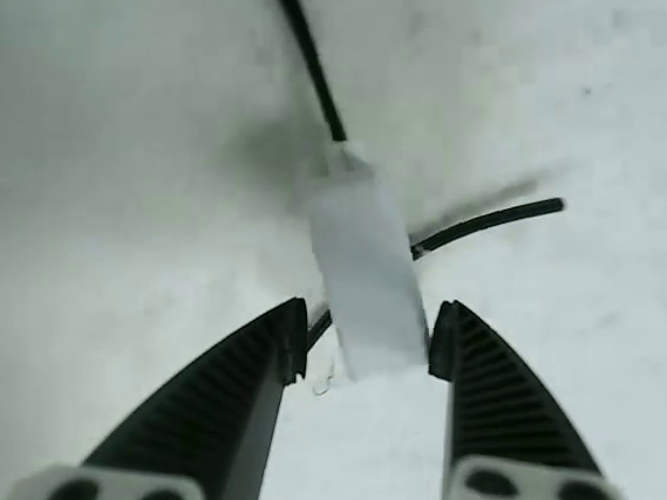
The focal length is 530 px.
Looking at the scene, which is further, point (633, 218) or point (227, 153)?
point (633, 218)

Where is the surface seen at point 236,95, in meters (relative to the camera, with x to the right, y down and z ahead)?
(-0.024, -0.038, 0.132)

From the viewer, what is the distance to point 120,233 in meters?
0.14

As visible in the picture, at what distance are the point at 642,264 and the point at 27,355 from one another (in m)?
0.18

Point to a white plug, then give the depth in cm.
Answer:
[363, 272], 12.6 cm

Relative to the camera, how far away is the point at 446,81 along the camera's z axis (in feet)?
0.45

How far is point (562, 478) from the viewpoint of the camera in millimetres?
76

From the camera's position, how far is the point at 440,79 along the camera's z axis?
0.451 feet

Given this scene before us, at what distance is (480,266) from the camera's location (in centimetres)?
15.7

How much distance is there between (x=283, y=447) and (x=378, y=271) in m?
0.08

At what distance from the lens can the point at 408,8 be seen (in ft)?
0.43

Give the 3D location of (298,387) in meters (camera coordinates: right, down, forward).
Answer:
(-0.011, 0.043, 0.164)

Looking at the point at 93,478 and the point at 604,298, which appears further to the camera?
the point at 604,298

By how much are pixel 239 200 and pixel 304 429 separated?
7.8cm

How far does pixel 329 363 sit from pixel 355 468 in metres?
0.04

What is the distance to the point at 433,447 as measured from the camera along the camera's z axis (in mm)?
179

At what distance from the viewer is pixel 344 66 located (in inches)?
5.25

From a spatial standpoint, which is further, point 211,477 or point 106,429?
point 106,429
